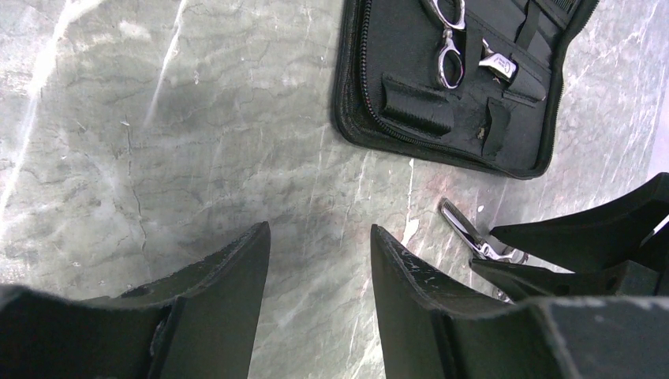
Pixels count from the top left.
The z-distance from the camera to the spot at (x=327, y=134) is 0.165 metres.
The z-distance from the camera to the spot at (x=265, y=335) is 0.164 metres.
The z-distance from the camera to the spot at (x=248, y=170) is 0.144 metres.
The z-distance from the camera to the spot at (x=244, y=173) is 0.143 metres.
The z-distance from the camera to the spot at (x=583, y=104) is 0.349 metres.
